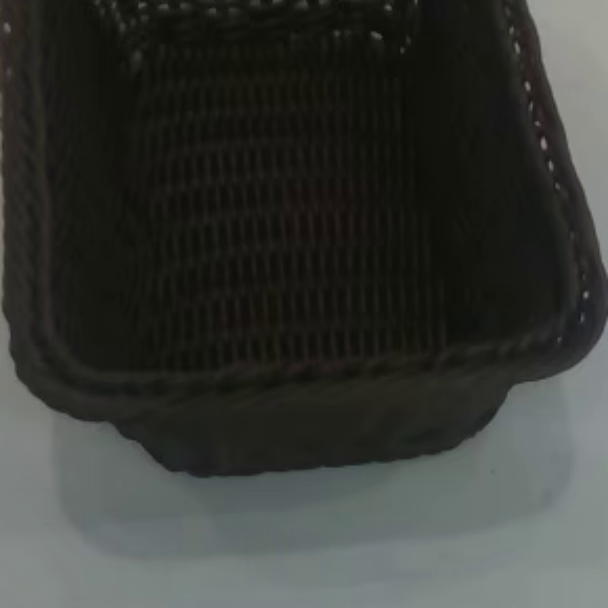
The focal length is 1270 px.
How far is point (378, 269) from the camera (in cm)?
54.4
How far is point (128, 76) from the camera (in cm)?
58.8
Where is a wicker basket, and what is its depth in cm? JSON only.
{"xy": [300, 237], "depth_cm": 55.0}
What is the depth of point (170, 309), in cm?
52.6
